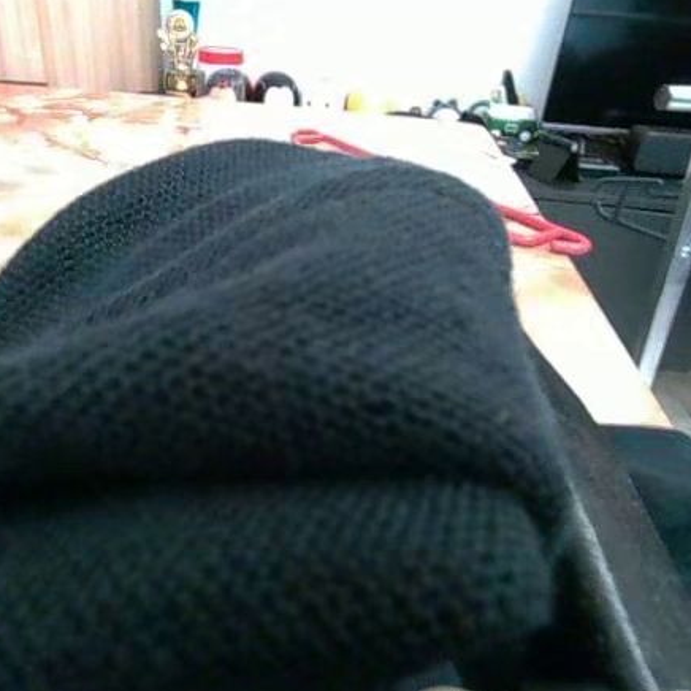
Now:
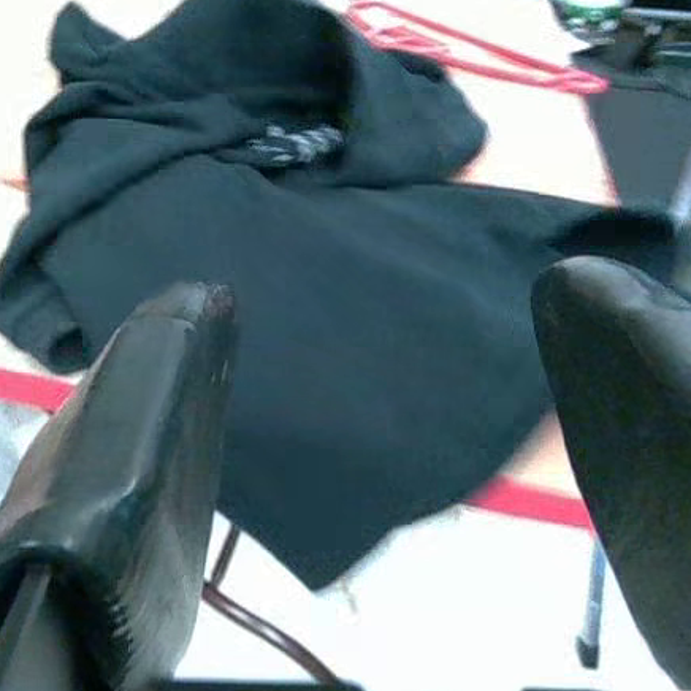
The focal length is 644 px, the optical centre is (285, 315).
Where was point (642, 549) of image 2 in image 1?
on the gripper
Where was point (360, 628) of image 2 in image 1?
out of view
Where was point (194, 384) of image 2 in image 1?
on the gripper
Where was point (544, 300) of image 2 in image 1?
on the gripper
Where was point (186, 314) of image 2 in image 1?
moved
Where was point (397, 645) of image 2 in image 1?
out of view
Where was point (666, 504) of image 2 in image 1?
on the gripper
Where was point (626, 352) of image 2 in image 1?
on the gripper
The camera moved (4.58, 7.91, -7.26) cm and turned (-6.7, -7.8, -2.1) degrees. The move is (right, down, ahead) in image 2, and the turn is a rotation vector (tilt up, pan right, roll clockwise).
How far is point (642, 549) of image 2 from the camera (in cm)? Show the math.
In image 1: it moves with the camera, so can't triangulate
Estimated depth ≈ 7.1 cm
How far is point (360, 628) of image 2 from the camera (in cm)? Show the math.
In image 1: out of view, so can't triangulate
Estimated depth ≈ 90.3 cm
